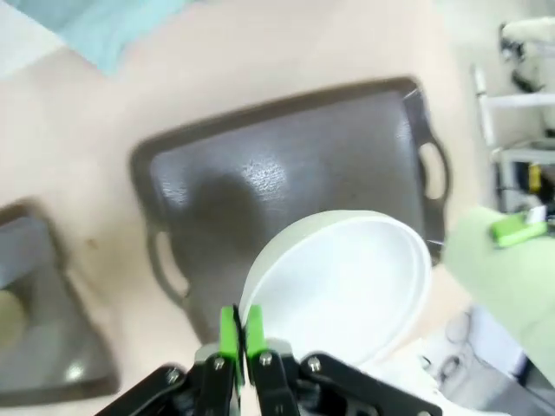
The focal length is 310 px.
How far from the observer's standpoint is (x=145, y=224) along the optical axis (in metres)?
0.353

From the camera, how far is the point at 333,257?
168 millimetres

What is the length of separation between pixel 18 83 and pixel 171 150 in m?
0.228

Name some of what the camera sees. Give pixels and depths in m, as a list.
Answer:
- small round whitish-grey bowl (348, 286): 0.177 m

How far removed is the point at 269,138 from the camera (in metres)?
0.367

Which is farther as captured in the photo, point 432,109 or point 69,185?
point 432,109

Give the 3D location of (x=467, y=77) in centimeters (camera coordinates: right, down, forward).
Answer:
(116.1, -80.7, 147.1)

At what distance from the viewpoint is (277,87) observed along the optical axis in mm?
359

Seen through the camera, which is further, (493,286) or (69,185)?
(69,185)

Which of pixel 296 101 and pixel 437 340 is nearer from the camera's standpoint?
pixel 296 101

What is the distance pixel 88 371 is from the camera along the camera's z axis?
361mm

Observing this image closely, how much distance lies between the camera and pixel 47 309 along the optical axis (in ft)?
1.091

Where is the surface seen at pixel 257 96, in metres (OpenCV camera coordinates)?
(-0.016, -0.140, 0.355)

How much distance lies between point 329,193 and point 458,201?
0.251m

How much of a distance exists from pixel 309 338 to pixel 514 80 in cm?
242.7

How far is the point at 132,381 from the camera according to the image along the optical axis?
384mm

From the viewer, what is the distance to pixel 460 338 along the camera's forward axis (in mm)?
1845

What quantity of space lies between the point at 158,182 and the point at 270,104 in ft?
0.528
